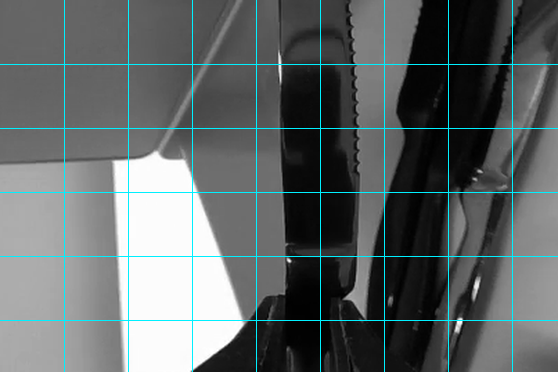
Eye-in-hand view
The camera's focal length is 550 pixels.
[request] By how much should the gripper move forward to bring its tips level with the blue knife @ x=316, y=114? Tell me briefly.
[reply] About 2.9 cm along the axis.
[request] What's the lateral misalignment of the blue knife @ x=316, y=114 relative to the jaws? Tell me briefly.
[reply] Maybe 0.2 cm to the right.
